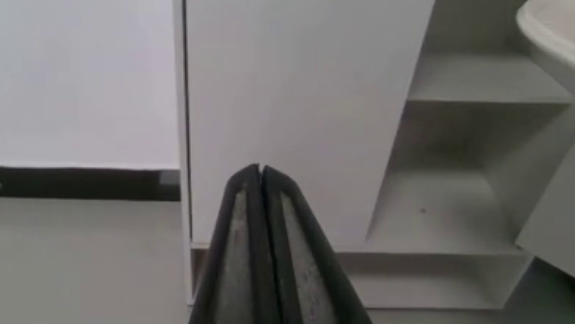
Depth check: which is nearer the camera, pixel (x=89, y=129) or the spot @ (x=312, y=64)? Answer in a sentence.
The spot @ (x=312, y=64) is closer to the camera.
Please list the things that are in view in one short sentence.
In view are white panels, pale shelves, a rounded white edge at the upper right, and dark gripper fingers.
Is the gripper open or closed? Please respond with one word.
Closed
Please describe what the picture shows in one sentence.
The picture shows a robot gripper in front of a white furniture unit with a flat panel and open shelves on the right.
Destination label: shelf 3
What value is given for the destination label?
The destination label is shelf 3.
